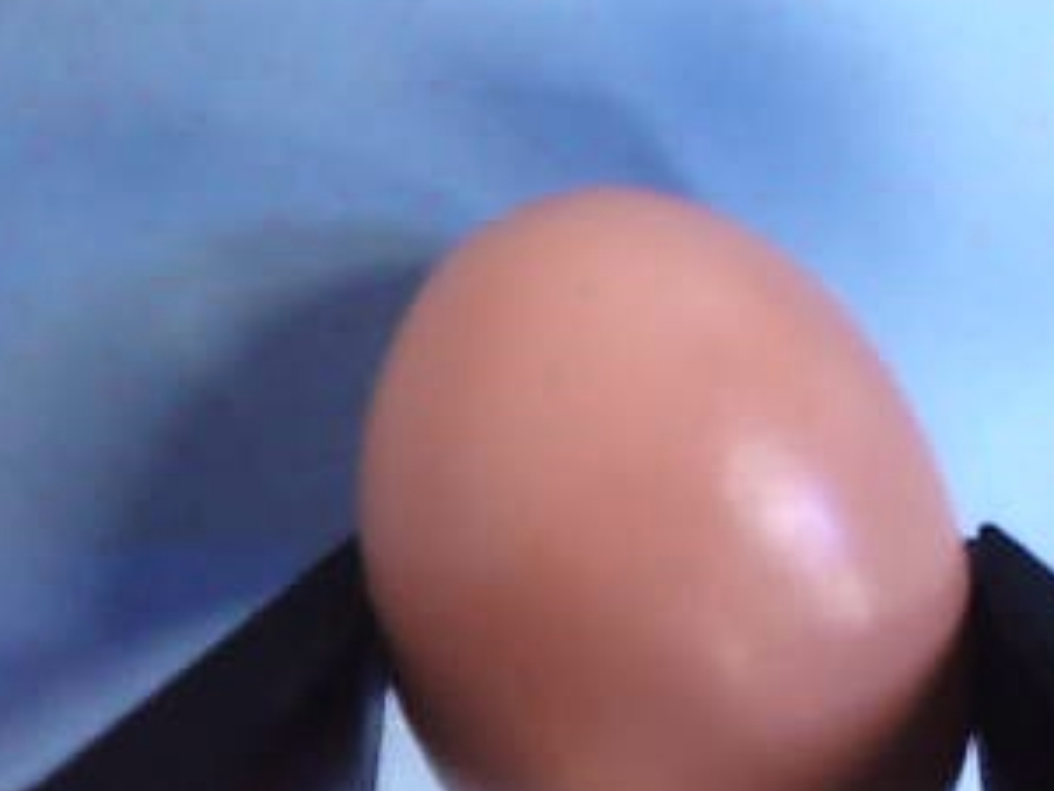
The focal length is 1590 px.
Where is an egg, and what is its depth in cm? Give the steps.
Position in the image: (667, 558)
Endpoints: (396, 670), (944, 487)
Apparent size = √((944 - 396)² + (670 - 487)²) = 578 px
Real size ≈ 4.0 cm
Distance from the camera = focal length × real size / apparent size = 1590 × 4.0 / 578 = 11.0 cm
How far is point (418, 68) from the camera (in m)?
0.13
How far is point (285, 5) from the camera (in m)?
0.13
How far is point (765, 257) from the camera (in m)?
0.12
